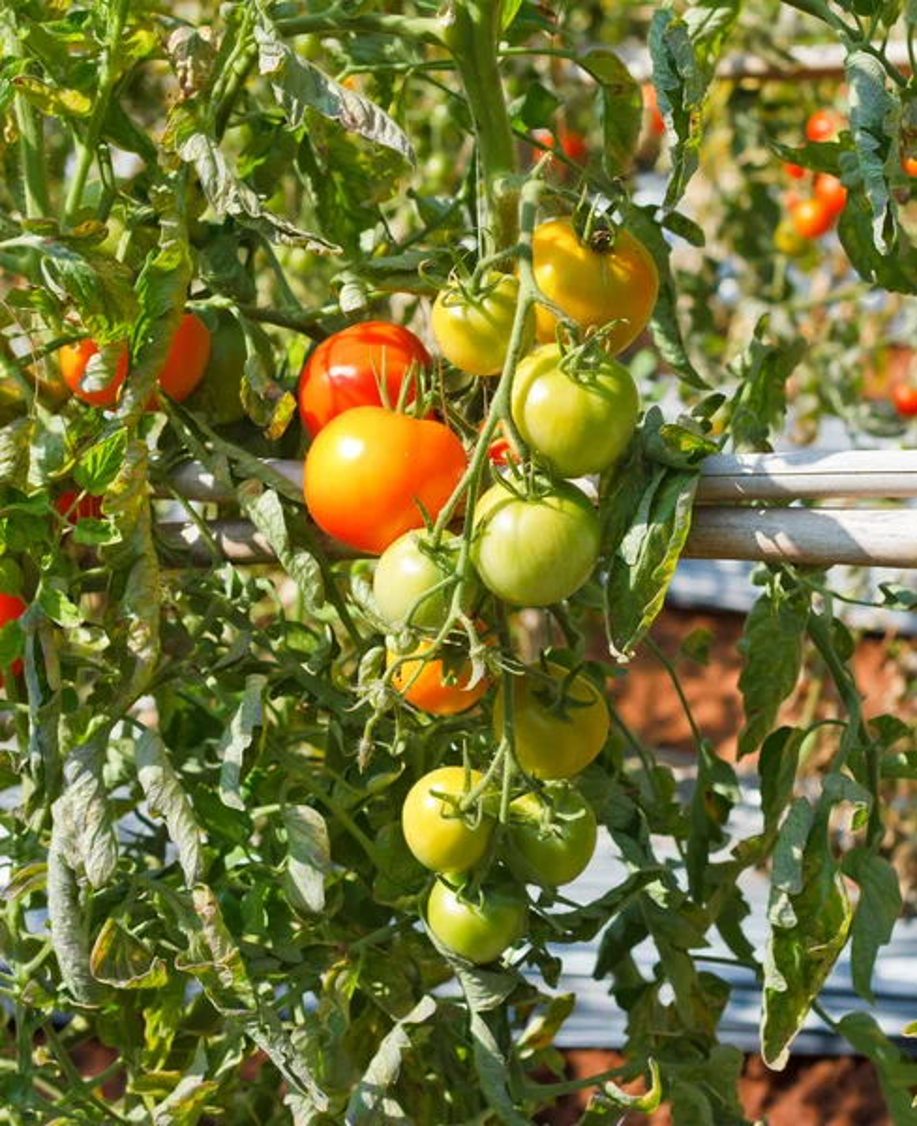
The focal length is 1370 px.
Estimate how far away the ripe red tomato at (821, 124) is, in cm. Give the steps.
Edge pixels: (805, 126), (841, 125)
Real size: about 6.8 cm
Apparent size = sqrt((841 - 805)^2 + (126 - 125)^2) = 36 px
Depth = focal length * real size / apparent size = 1370 * 6.8 / 36 = 258.8 cm
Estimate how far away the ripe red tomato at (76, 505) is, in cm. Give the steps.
Edge pixels: (55, 506), (102, 506)
Real size: about 3.4 cm
Apparent size = 102 - 55 = 47 px
Depth = focal length * real size / apparent size = 1370 * 3.4 / 47 = 99.1 cm
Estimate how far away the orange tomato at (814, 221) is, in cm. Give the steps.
Edge pixels: (795, 232), (830, 209)
Real size: about 8.4 cm
Apparent size = sqrt((830 - 795)^2 + (232 - 209)^2) = 42 px
Depth = focal length * real size / apparent size = 1370 * 8.4 / 42 = 274.0 cm
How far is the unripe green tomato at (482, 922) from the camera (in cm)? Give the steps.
Edge pixels: (426, 922), (526, 922)
Real size: about 6.3 cm
Apparent size = 526 - 426 = 100 px
Depth = focal length * real size / apparent size = 1370 * 6.3 / 100 = 86.3 cm
